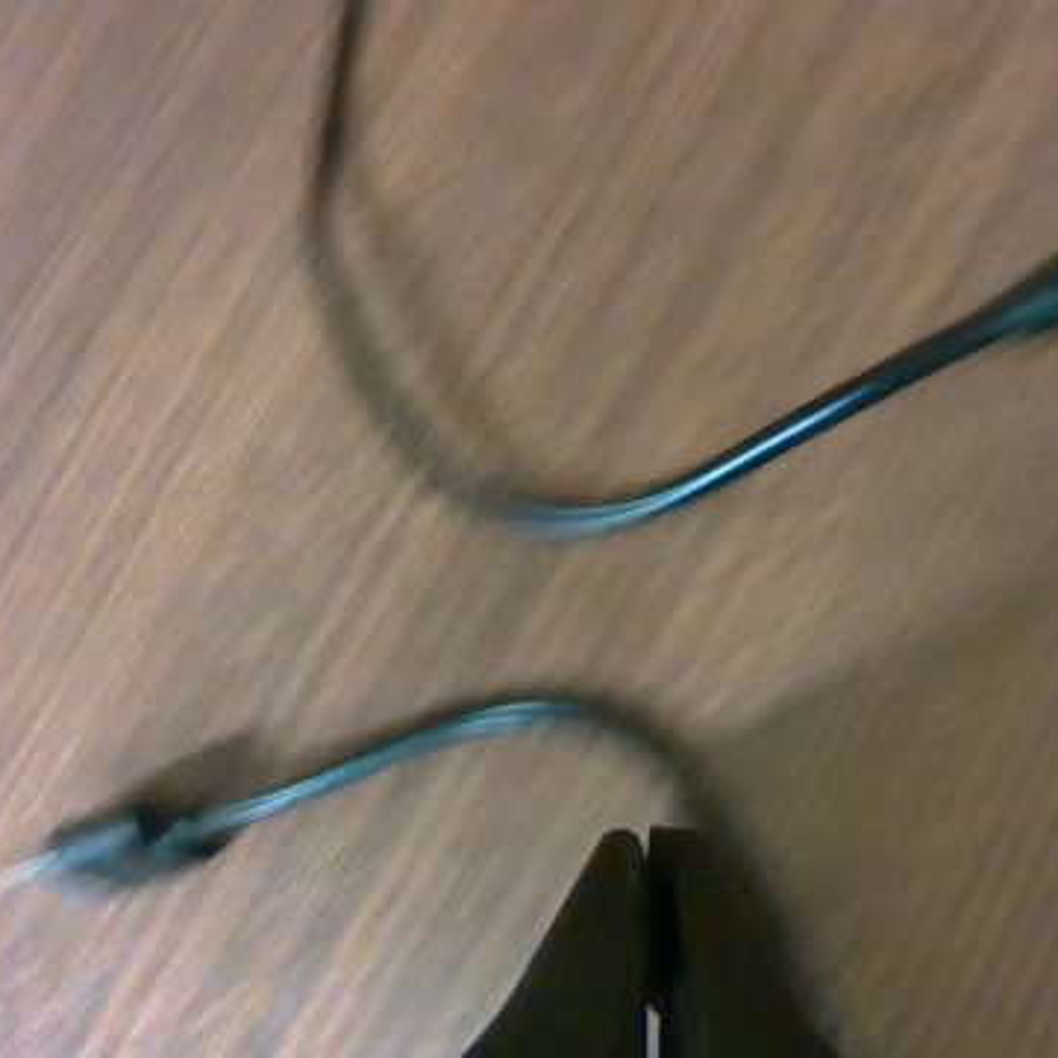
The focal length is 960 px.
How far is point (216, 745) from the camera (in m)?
0.13
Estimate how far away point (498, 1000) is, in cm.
10.1
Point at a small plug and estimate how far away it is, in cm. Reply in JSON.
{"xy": [107, 853], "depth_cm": 12.9}
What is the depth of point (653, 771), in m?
0.10
